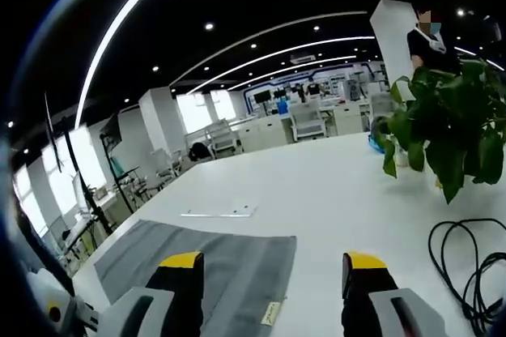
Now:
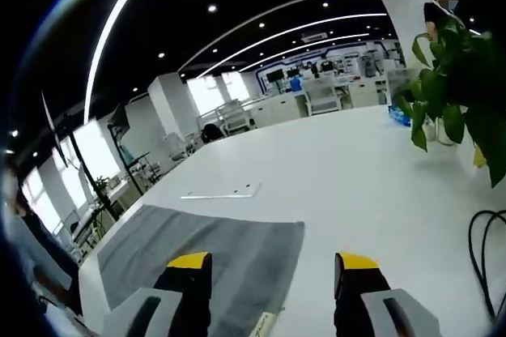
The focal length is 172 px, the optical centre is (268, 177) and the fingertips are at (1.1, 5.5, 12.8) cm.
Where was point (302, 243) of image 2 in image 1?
[295, 254]
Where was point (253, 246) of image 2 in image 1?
[255, 258]
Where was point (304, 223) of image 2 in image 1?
[296, 237]
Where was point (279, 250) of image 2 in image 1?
[277, 260]
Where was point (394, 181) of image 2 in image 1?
[368, 202]
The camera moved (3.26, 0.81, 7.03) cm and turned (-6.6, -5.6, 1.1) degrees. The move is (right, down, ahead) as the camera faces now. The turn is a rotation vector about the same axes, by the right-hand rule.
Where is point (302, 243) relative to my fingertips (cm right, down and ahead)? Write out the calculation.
Match in image 1: (295, 254)
Lens distortion: too large to triangulate
Depth by eye ≈ 22.4 cm
Right of the camera ≈ 4.7 cm
Down from the camera ≈ 9.1 cm
Offset = (right, down, depth) - fingertips = (4.7, 9.1, 22.4) - (1.1, 5.5, 12.8) = (3.6, 3.6, 9.6) cm
Would closing now pinch that exact spot? no
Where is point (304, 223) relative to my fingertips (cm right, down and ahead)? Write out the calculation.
Match in image 1: (296, 237)
Lens distortion: small
With the camera's turn undone = (296, 237) rotated by (6.6, 5.6, -1.1) degrees = (313, 216)
Disparity in x = 313 - 304 = 9 px, too small to triangulate
Depth by eye ≈ 25.5 cm
Right of the camera ≈ 5.6 cm
Down from the camera ≈ 7.0 cm
Offset = (right, down, depth) - fingertips = (5.6, 7.0, 25.5) - (1.1, 5.5, 12.8) = (4.5, 1.5, 12.7) cm
Would closing now pinch that exact spot? no
